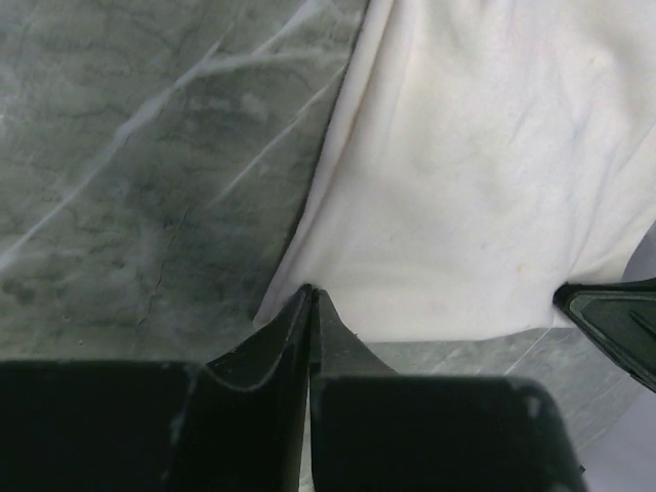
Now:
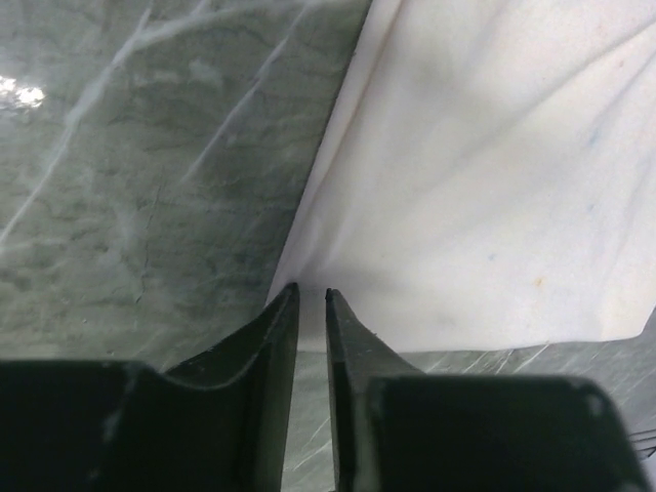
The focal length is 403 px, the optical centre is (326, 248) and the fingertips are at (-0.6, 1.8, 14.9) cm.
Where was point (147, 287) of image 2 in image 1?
[153, 309]
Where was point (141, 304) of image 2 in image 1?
[143, 327]
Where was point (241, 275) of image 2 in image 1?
[245, 302]
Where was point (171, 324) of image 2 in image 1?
[168, 350]
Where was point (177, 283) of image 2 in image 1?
[184, 307]
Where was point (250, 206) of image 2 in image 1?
[267, 234]
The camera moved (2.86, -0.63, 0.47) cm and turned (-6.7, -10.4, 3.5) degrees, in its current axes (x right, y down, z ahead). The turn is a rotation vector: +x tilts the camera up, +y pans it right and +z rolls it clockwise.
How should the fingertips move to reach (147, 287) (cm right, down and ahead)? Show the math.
Match in image 1: (153, 309)
Lens distortion: small
Corrected for the turn = (153, 309) rotated by (6.7, 10.4, -3.5) degrees = (238, 267)
Disparity in x = 238 - 147 = 91 px
Pixels from centre = 238 - 326 = -88 px
Depth = (focal length · move right - pixels from centre · move ahead) / disparity = (403 · 2.86 - (-88) · 0.47) / 91 = (1152.58 - (-41.36)) / 91 = 1193.94 / 91 = 13.1 cm
Right of the camera = (x - centre x) · depth / focal length = (147 - 326) · 13.1 / 403 = -5.8 cm
Down from the camera = (y - centre y) · depth / focal length = (287 - 248) · 13.1 / 403 = 1.3 cm
Offset = (right, down, depth) - fingertips = (-5.8, 1.3, 13.1) - (-0.6, 1.8, 14.9) = (-5.2, -0.5, -1.8) cm
Between the fingers? no
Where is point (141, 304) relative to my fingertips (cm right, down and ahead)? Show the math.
Match in image 1: (143, 327)
Lens distortion: small
Corrected for the turn = (143, 327) rotated by (6.7, 10.4, -3.5) degrees = (231, 284)
Disparity in x = 231 - 141 = 90 px
Pixels from centre = 231 - 326 = -95 px
Depth = (focal length · move right - pixels from centre · move ahead) / disparity = (403 · 2.86 - (-95) · 0.47) / 90 = (1152.58 - (-44.65)) / 90 = 1197.23 / 90 = 13.3 cm
Right of the camera = (x - centre x) · depth / focal length = (141 - 326) · 13.3 / 403 = -6.1 cm
Down from the camera = (y - centre y) · depth / focal length = (304 - 248) · 13.3 / 403 = 1.8 cm
Offset = (right, down, depth) - fingertips = (-6.1, 1.8, 13.3) - (-0.6, 1.8, 14.9) = (-5.5, 0.0, -1.6) cm
Between the fingers? no
